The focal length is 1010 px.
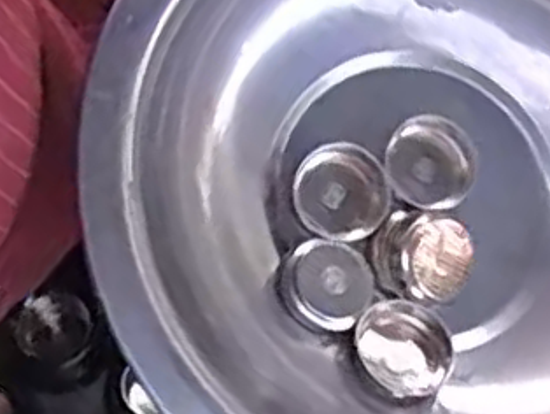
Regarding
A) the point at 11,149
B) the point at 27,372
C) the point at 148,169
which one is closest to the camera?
the point at 11,149

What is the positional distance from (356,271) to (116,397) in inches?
7.26

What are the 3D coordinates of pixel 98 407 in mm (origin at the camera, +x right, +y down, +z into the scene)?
(-99, 113, 574)

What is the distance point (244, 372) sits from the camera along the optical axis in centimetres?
40.4

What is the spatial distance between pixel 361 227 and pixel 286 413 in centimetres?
10.0

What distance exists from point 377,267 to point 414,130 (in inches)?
2.86

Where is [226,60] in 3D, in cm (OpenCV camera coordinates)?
(-2.2, -6.7, 46.1)

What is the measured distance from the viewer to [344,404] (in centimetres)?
42.1

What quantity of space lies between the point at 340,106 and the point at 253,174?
73 mm

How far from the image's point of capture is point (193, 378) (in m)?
0.389

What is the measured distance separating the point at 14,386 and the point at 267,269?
21.2 cm

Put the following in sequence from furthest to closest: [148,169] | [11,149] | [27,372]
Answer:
[27,372], [148,169], [11,149]

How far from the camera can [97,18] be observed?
1.574ft

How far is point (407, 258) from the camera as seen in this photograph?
0.465 m

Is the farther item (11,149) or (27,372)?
(27,372)

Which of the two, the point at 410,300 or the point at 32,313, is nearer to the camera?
the point at 410,300

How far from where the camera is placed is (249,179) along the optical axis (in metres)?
0.458

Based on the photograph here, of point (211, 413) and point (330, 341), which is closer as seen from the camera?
point (211, 413)

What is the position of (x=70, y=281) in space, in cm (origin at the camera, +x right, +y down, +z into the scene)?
(-12.1, 4.4, 60.3)

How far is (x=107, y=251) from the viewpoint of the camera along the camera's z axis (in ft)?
1.290

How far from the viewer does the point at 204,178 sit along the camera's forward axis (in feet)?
1.450

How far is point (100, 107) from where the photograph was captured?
0.406 m

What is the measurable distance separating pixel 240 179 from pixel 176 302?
7.6 cm
